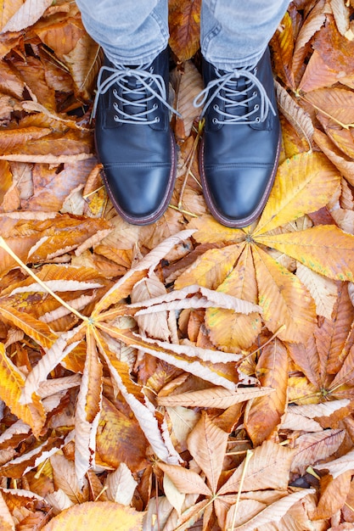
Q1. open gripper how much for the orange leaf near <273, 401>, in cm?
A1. About 4.5 centimeters.

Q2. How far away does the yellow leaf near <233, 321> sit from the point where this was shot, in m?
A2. Somewhere near 0.859 meters.

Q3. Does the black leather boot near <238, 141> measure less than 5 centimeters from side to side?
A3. no

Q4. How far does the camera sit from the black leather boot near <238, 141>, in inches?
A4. It's 34.5 inches away.

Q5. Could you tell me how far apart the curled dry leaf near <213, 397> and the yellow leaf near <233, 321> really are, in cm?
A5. Just about 10.5 centimeters.

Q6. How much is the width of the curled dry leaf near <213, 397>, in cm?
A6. It measures about 2.6 centimeters.

